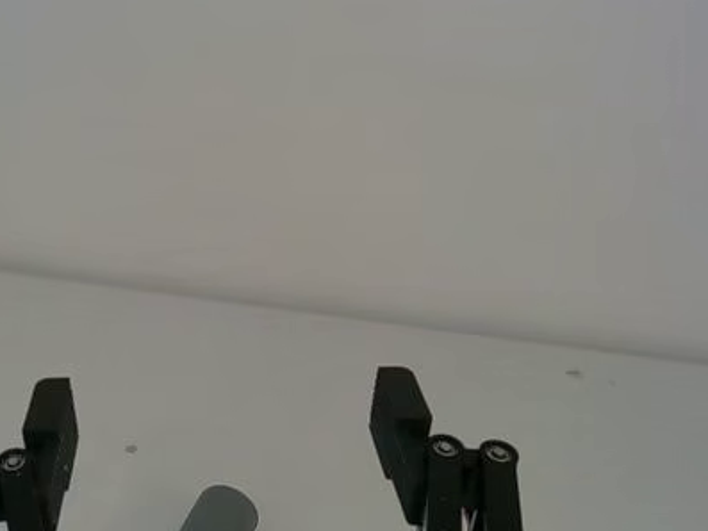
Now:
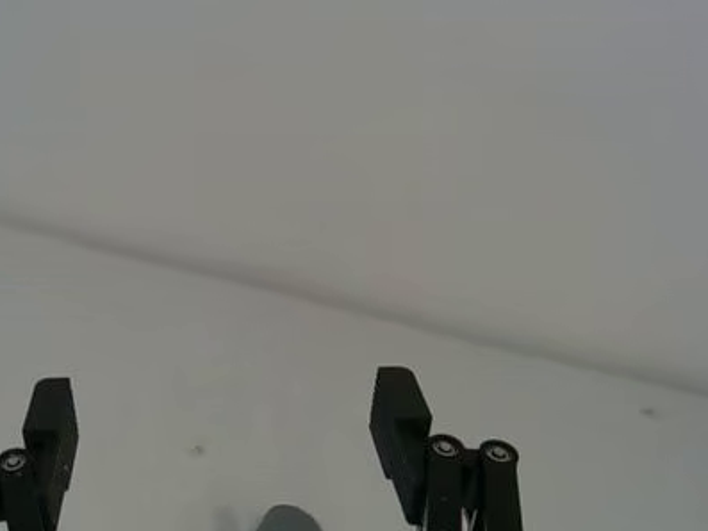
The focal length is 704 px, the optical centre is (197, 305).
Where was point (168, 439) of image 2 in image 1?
[92, 436]
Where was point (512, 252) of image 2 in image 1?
[415, 226]
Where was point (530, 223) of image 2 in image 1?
[428, 196]
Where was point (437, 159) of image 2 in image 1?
[334, 142]
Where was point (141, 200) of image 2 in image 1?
[55, 214]
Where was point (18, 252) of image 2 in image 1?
out of view
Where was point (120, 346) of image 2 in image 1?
[41, 355]
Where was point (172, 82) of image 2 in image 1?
[73, 91]
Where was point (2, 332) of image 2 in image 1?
out of view
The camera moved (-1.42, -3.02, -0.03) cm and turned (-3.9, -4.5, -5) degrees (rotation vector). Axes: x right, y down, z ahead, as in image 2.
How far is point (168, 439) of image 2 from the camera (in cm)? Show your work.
In image 1: (92, 436)
Lens distortion: small
With the camera's turn undone = (92, 436) rotated by (3.9, 4.5, 5) degrees = (140, 379)
Parallax in y = 379 - 439 = -60 px
Pixels from centre = 379 - 305 = 74 px
Depth = (focal length × move down - pixels from centre × move ahead) / parallax = (704 × (-3.02) - 74 × (-0.03)) / (-60) = (-2126.08 - (-2.22)) / (-60) = -2123.86 / (-60) = 35.4 cm
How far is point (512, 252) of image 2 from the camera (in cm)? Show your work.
In image 1: (415, 226)
Lens distortion: small
With the camera's turn undone = (415, 226) rotated by (3.9, 4.5, 5) degrees = (488, 197)
Parallax in y = 197 - 252 = -55 px
Pixels from centre = 197 - 305 = -108 px
Depth = (focal length × move down - pixels from centre × move ahead) / parallax = (704 × (-3.02) - (-108) × (-0.03)) / (-55) = (-2126.08 - 3.24) / (-55) = -2129.32 / (-55) = 38.7 cm
